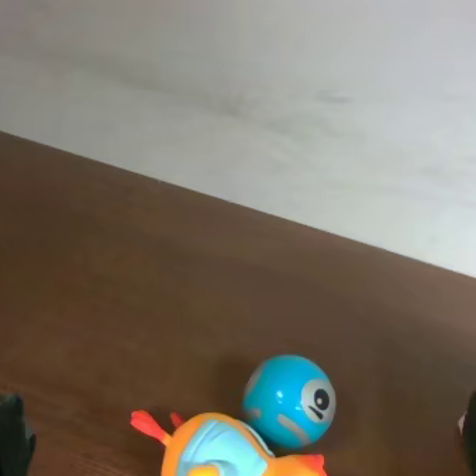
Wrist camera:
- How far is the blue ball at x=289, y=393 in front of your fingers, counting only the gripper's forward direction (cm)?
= 13.7
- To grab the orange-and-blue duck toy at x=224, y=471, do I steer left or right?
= left
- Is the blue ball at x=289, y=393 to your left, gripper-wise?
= nope
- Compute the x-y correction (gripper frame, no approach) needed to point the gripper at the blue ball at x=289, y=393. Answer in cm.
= right: 2.2 / down: 12.1
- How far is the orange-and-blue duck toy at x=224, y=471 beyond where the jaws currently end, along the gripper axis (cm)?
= 8.1
